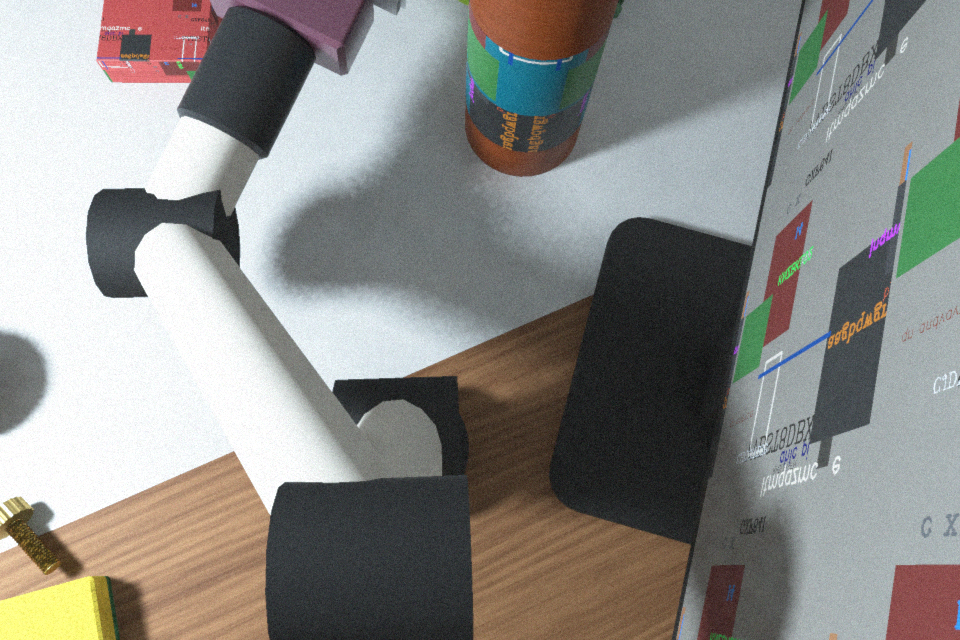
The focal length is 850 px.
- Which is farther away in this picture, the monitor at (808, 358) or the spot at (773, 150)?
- The spot at (773, 150)
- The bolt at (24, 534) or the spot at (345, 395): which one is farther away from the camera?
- The bolt at (24, 534)
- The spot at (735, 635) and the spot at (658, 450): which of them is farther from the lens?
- The spot at (658, 450)
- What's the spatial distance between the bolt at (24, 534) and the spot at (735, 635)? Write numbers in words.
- Four hundred thirty-six millimetres
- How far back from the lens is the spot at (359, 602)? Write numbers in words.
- Two hundred eighty-nine millimetres
